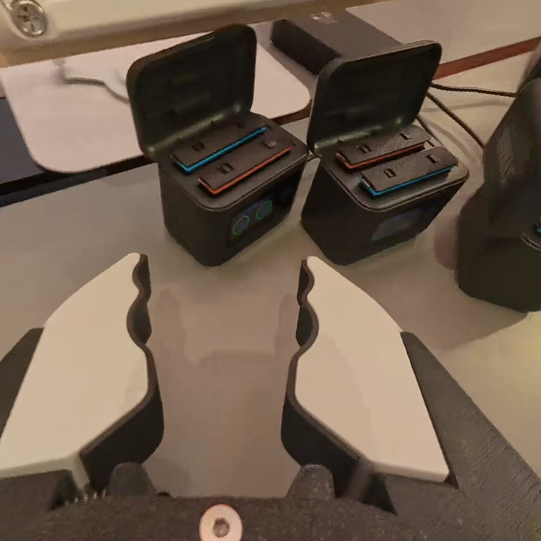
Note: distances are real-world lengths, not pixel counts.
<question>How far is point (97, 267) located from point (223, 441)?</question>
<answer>That's roughly 0.115 metres.</answer>
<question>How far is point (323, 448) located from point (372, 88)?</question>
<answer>That's roughly 0.189 metres.</answer>
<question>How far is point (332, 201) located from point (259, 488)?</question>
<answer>That's roughly 0.143 metres.</answer>
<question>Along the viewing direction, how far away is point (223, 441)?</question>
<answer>Looks like 0.153 metres.</answer>
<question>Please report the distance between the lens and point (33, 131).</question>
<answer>The camera is 0.234 metres from point (33, 131).</answer>
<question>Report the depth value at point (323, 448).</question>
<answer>Roughly 0.068 metres from the viewpoint.</answer>
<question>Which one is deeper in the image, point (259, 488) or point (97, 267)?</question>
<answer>Point (97, 267) is further away.</answer>
